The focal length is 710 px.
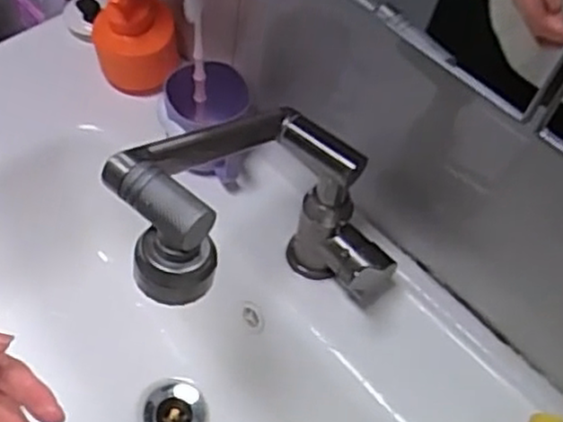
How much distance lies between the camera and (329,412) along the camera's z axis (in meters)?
0.606

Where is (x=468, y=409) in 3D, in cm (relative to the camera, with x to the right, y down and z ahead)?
(14.1, 15.2, 56.4)

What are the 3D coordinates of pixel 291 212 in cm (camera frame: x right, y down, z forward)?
(0.8, 0.1, 66.9)

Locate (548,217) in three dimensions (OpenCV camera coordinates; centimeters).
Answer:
(20.4, 0.6, 58.2)

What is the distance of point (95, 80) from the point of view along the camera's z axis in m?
0.745

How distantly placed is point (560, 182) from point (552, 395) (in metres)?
0.167

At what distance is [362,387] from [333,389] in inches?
1.02

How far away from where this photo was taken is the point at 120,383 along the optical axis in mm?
677

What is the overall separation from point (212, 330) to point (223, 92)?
22.4 cm

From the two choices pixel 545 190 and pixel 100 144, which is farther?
pixel 100 144

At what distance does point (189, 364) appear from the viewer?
684mm

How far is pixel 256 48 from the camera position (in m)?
0.718

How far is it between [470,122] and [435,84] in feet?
0.136

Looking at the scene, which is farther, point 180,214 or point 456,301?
point 456,301

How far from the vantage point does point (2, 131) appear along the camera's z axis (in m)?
0.700

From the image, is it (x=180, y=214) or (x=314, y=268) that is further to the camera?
(x=314, y=268)

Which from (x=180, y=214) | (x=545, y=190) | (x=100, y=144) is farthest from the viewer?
(x=100, y=144)

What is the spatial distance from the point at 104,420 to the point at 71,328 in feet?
0.322

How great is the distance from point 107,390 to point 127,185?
0.352 m

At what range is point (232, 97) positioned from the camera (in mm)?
645

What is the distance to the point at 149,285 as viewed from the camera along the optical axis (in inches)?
16.02

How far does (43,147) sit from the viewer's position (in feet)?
2.313

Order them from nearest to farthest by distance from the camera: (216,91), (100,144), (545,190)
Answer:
(545,190), (216,91), (100,144)
